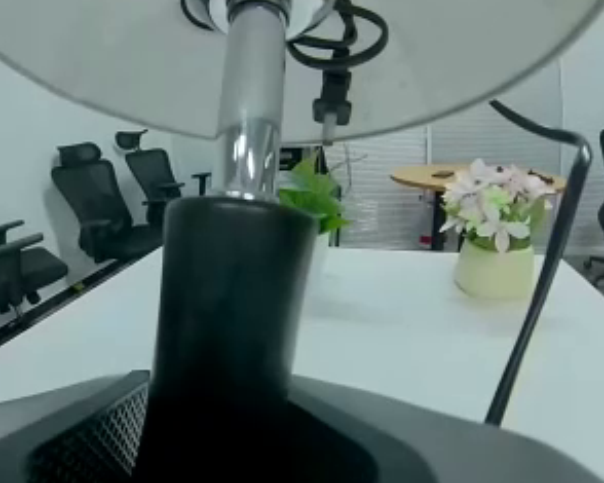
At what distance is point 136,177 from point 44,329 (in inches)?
81.82

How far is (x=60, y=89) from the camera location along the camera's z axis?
0.370ft

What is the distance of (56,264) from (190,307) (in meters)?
1.519

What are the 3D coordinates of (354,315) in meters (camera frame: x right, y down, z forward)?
(0.075, 0.103, 0.444)

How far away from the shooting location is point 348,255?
64.1cm

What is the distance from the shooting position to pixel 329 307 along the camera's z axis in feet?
1.521

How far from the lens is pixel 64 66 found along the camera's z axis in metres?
0.108

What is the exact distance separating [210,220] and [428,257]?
624mm

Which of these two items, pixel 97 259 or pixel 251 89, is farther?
pixel 97 259

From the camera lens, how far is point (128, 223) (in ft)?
6.344

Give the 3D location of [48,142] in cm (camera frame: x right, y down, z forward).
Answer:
(-162.8, -65.9, 152.3)

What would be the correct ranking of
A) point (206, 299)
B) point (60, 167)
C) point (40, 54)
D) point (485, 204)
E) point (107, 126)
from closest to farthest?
point (206, 299) → point (40, 54) → point (485, 204) → point (60, 167) → point (107, 126)

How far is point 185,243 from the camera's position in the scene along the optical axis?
0.222 feet

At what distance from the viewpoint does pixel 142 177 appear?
217.6 cm

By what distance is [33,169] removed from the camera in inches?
56.59

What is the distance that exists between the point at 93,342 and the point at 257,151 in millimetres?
411

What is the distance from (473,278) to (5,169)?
2.173 meters

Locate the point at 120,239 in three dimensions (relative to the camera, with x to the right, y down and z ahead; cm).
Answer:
(-109.9, -0.5, 167.1)

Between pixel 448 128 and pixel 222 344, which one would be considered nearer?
pixel 222 344

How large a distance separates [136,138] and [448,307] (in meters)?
2.583

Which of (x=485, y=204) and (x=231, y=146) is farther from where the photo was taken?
(x=485, y=204)

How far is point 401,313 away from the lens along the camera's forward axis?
0.447 meters

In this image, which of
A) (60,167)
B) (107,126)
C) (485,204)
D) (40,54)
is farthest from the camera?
(107,126)
